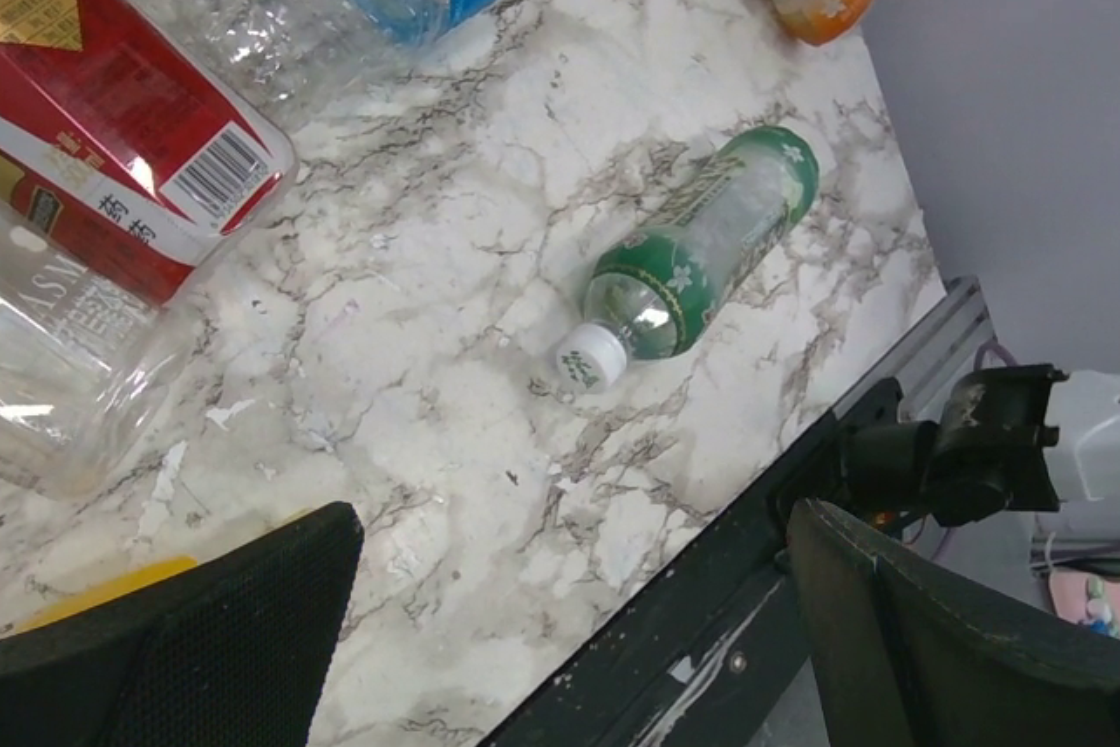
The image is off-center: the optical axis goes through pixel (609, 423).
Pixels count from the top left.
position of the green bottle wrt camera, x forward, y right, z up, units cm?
(35.9, 2.9, 7.1)
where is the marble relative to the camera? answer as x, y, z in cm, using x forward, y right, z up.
(31.7, -10.0, 1.2)
